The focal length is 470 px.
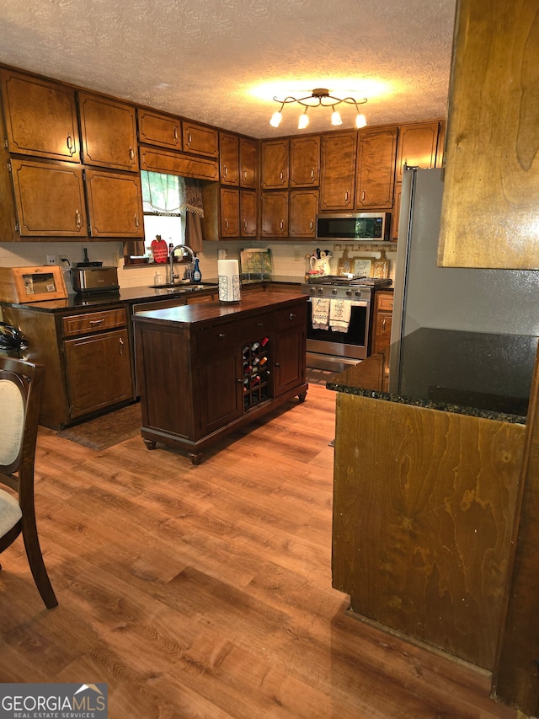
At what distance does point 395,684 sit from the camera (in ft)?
4.82

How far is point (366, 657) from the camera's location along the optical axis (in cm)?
156

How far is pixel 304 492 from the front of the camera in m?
2.59

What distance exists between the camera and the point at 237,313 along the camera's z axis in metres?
3.03

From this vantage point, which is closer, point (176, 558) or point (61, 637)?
point (61, 637)

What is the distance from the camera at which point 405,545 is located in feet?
4.98

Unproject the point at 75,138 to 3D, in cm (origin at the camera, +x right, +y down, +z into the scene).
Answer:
(-146, -166, 352)

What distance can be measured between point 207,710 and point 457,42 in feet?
6.23

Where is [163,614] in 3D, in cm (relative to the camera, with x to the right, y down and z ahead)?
(-39, 95, 175)

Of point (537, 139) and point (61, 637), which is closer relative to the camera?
point (537, 139)

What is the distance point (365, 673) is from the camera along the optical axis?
59.2 inches

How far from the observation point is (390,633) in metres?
1.64

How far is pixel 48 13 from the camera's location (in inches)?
90.7

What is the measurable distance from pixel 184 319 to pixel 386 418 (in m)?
1.63

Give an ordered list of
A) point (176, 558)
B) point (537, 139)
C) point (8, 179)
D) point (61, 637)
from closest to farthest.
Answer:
point (537, 139) → point (61, 637) → point (176, 558) → point (8, 179)

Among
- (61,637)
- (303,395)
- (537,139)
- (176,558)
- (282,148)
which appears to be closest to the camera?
(537,139)

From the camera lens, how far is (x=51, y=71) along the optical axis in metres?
3.16

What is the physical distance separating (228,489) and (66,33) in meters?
2.64

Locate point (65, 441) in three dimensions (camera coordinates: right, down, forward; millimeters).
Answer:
(-1419, 567, 3256)

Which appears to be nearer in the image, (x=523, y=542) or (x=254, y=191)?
(x=523, y=542)

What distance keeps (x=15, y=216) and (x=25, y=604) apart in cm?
254

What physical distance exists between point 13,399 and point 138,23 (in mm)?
2045

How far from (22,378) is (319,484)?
1.70 meters
